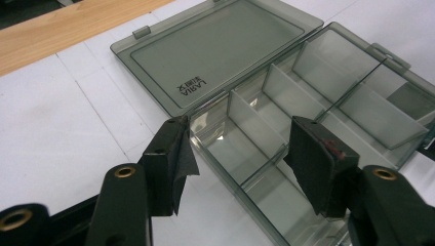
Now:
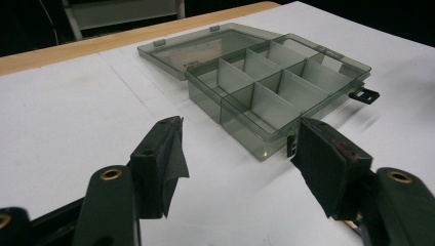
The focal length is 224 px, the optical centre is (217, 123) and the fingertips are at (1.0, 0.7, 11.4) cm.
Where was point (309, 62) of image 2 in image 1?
[360, 87]
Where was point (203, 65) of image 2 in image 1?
[210, 103]
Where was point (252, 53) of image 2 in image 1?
[279, 73]
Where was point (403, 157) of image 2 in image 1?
out of view
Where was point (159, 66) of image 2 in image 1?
[146, 85]
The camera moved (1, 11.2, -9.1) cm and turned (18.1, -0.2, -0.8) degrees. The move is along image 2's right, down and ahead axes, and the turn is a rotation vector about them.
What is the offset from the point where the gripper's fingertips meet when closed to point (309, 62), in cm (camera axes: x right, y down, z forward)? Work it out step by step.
In image 1: (360, 87)
Lens distortion: small
Without the rotation = (360, 87) rotated by (-18.1, 0.2, 0.8) degrees = (361, 160)
Parallax in y = 160 − 62 = 98 px
Pixels from centre = 160 − 123 = 37 px
Depth = (focal length × move down − pixels from centre × move ahead) / parallax = (224 × 11.2 − 37 × (-9.1)) / 98 = (2508.8 − (-336.7)) / 98 = 2845.5 / 98 = 29.0 cm
Right of the camera ≈ 12.0 cm
Down from the camera ≈ -8.1 cm
Offset = (right, down, depth) − fingertips = (12.0, -8.1, 29.0) − (1.0, 0.7, 11.4) = (11.0, -8.8, 17.6) cm
Would closing now pinch that exact spot? no
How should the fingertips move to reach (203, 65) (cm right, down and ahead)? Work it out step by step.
In image 1: (210, 103)
Lens distortion: small
Without the rotation = (210, 103) rotated by (-18.1, 0.2, 0.8) degrees = (210, 175)
Parallax in y = 175 − 65 = 110 px
Pixels from centre = 175 − 123 = 52 px
Depth = (focal length × move down − pixels from centre × move ahead) / parallax = (224 × 11.2 − 52 × (-9.1)) / 110 = (2508.8 − (-473.2)) / 110 = 2982 / 110 = 27.1 cm
Right of the camera = (x − centre x) × depth / focal length = (203 − 217) × 27.1 / 224 = -1.7 cm
Down from the camera = (y − centre y) × depth / focal length = (65 − 123) × 27.1 / 224 = -7.0 cm
Offset = (right, down, depth) − fingertips = (-1.7, -7.0, 27.1) − (1.0, 0.7, 11.4) = (-2.7, -7.7, 15.7) cm
Would closing now pinch that exact spot? no
